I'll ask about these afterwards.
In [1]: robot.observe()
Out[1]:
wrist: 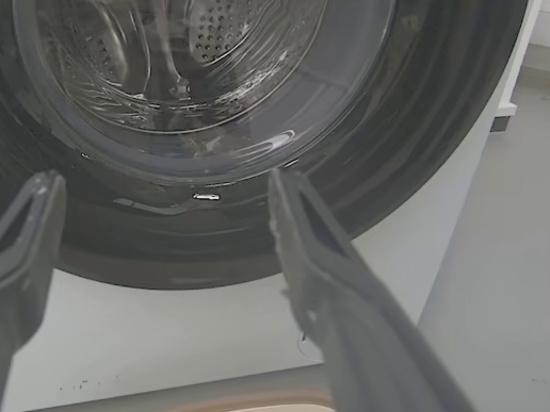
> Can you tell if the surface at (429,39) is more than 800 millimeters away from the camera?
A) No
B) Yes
A) No
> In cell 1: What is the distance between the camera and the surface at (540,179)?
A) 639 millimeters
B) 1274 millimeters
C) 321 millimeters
B) 1274 millimeters
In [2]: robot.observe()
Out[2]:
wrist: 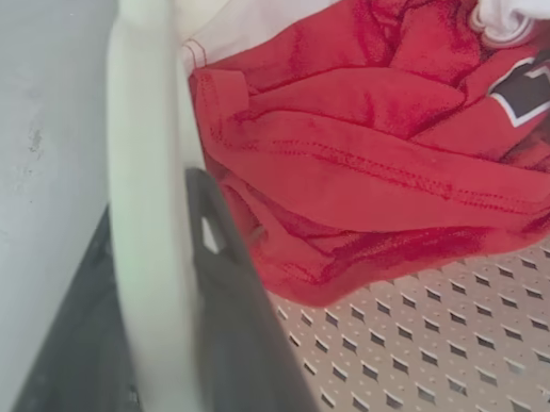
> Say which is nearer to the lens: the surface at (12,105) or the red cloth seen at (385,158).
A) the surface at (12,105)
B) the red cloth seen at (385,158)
B) the red cloth seen at (385,158)
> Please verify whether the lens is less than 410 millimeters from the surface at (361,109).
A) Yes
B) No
A) Yes
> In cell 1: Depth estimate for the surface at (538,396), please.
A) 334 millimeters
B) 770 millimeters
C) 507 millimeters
B) 770 millimeters
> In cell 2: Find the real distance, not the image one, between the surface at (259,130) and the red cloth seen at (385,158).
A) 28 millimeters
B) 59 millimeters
B) 59 millimeters
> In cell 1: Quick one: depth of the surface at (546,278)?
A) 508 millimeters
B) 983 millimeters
B) 983 millimeters
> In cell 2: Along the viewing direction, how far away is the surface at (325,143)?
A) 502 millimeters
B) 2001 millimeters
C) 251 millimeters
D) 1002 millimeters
C) 251 millimeters
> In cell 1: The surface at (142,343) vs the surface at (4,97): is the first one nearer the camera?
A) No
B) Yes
A) No
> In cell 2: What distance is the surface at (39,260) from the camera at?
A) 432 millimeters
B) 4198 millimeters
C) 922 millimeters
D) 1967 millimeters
A) 432 millimeters
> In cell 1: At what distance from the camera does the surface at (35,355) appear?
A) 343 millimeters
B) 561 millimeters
B) 561 millimeters
